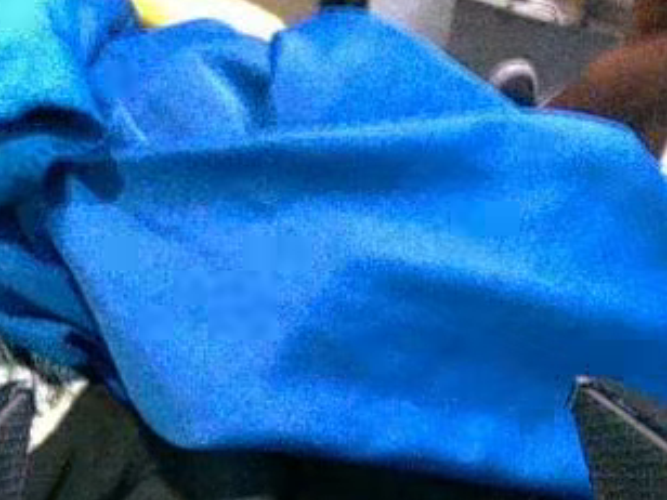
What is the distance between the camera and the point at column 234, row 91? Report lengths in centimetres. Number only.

22.7

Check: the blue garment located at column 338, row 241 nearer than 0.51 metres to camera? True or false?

true

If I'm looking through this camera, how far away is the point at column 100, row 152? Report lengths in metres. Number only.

0.196

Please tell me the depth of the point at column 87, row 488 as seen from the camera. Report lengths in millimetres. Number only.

215

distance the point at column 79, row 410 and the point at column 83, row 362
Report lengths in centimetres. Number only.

1.3

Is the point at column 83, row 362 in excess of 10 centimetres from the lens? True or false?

true

